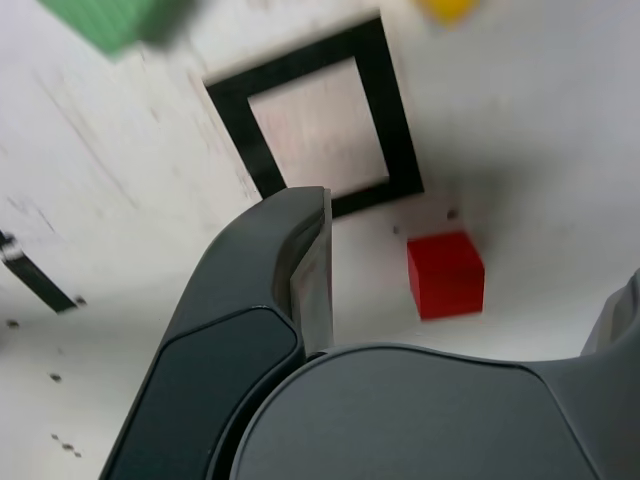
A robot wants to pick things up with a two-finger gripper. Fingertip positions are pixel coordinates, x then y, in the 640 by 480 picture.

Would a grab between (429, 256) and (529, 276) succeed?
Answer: No

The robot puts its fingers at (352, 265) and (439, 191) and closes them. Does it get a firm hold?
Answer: No

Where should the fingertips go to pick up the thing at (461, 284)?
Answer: [[393, 274], [485, 259]]

